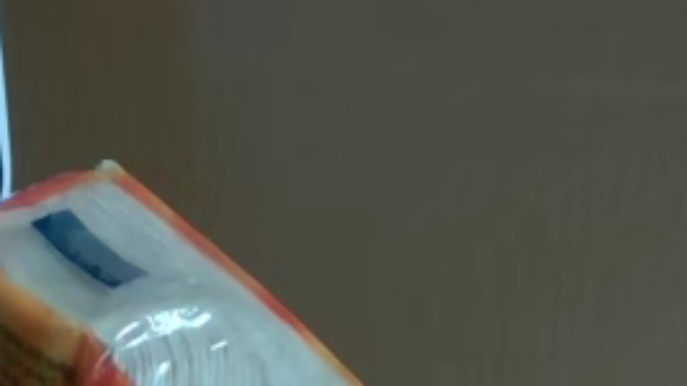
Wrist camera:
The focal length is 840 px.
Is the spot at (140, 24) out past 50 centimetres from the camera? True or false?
False
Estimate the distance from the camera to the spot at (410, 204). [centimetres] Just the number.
25.4
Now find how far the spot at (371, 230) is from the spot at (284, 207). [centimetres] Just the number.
2.7
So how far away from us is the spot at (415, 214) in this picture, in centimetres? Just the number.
25.6
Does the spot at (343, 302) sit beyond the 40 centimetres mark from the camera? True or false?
False
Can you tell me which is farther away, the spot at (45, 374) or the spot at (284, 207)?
spot at (284, 207)
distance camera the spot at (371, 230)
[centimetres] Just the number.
25.7
